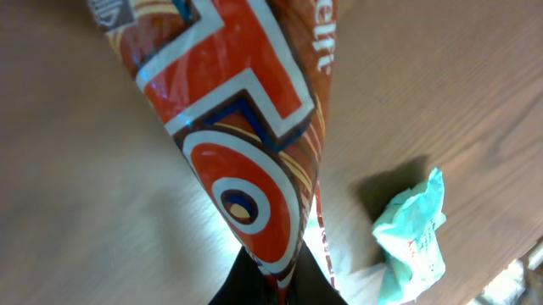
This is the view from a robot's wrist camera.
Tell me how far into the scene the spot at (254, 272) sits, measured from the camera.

6.7 cm

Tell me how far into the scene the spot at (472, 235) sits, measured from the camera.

33.3 cm

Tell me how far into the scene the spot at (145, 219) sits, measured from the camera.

16.9 cm

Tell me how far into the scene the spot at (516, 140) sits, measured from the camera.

29.0 cm

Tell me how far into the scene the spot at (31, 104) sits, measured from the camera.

12.8 cm

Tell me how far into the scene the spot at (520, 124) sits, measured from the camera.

28.2 cm

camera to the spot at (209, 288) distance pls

20.8 cm

